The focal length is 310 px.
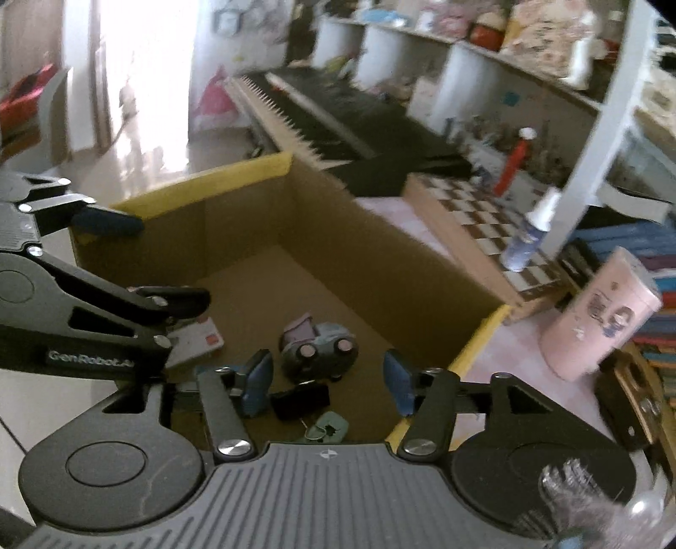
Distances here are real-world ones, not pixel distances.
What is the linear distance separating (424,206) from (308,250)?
9.43 inches

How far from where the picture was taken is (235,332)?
0.939ft

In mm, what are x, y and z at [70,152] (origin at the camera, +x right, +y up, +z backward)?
(-2168, 1090, -1837)

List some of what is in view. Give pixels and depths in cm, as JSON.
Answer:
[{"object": "black binder clip", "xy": [300, 400], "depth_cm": 22.4}, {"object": "small toy car", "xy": [318, 348], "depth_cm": 23.9}]

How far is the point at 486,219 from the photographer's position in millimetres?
446

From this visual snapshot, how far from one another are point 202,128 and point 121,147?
75.5 centimetres

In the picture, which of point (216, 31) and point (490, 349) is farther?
point (216, 31)

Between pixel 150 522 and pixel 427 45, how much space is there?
1.264 metres

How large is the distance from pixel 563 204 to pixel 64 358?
0.558 metres

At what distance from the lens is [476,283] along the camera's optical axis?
0.209m

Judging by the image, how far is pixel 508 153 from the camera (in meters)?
0.598

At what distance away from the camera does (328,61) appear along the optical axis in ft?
3.686

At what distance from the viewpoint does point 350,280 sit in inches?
12.08

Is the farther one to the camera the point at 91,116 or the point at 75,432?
the point at 91,116

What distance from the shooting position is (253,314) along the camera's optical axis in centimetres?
30.4

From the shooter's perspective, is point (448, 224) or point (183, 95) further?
point (183, 95)

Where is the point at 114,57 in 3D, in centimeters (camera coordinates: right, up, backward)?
(-185.4, 195.1, -174.5)

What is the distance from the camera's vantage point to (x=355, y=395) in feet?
0.859
